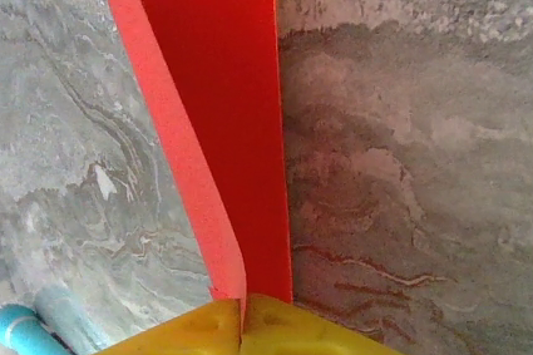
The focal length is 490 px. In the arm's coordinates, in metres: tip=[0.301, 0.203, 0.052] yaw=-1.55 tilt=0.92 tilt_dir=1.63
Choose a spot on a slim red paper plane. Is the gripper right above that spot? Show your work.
Slim red paper plane: at (196, 25)
Where the gripper would land: (364, 244)
Offset right in the image: about -0.048 m
Offset up in the image: about 0.043 m
Image right, in the arm's axes = (cos(yaw), sin(yaw)) = (cos(-1.55), sin(-1.55)) = (0.021, -1.000)
Image up, in the arm's axes = (-sin(yaw), cos(yaw)) = (1.000, 0.021)
Move = offset right * image right + offset up * image up = -0.048 * (0.021, -1.000) + 0.043 * (1.000, 0.021) = (0.042, 0.049) m
Goal = tip + move = (0.301, 0.203) + (0.042, 0.049) = (0.343, 0.252) m
Distance to move = sqrt(0.042^2 + 0.049^2) = 0.065 m
Lined up (within 0.02 m)? 0.065 >= 0.02, so no
